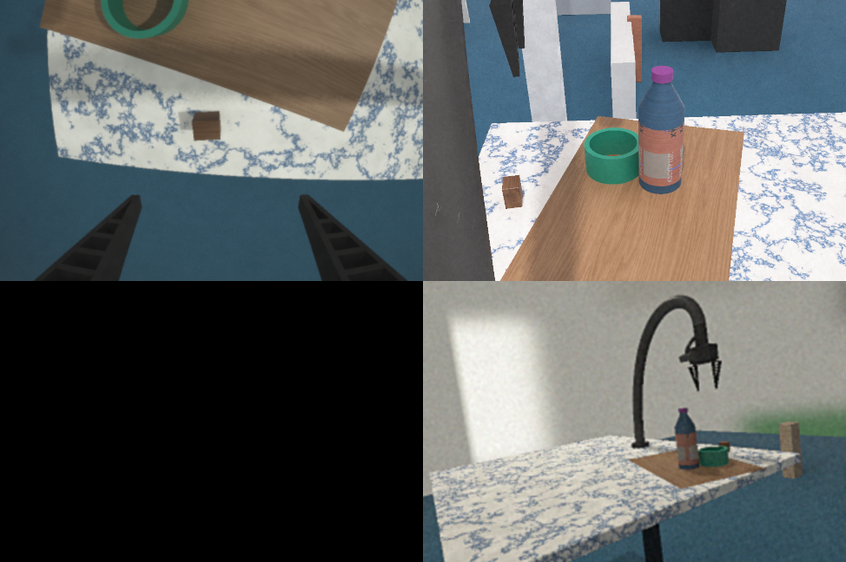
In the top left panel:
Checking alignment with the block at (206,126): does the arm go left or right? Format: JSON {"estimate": "left"}
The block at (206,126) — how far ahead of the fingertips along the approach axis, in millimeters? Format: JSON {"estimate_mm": 198}
